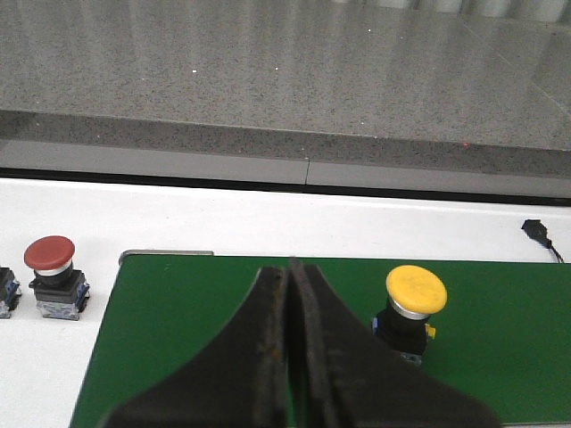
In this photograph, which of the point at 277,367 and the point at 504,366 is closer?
the point at 277,367

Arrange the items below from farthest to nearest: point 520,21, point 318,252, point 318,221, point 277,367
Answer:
point 520,21 → point 318,221 → point 318,252 → point 277,367

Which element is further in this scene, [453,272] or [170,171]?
[170,171]

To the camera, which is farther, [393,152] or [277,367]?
[393,152]

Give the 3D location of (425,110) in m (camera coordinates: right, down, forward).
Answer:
(0.190, -0.115, 0.601)

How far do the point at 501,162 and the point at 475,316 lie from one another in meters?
0.275

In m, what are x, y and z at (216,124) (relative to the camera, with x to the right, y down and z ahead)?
(-0.084, -0.083, 0.522)

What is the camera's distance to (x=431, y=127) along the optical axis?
56.4cm

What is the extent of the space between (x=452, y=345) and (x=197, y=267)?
0.212m

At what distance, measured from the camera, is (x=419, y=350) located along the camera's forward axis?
1.003ft

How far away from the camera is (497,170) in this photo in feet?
1.870

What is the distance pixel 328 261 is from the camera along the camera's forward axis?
0.393m

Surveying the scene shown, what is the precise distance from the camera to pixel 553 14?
106.8 cm

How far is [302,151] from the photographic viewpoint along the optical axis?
0.546 m

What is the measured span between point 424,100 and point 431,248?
227 mm

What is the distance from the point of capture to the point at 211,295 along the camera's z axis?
35.3 centimetres

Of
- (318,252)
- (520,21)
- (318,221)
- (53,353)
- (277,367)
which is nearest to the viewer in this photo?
(277,367)

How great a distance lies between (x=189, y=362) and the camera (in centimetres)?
7.0

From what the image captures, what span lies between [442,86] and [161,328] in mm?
554

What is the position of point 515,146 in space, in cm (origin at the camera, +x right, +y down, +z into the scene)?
(28.2, -5.9, 54.4)

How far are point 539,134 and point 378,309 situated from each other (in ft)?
1.225

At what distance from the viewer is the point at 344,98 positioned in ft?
2.006

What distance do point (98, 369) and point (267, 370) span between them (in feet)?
0.902
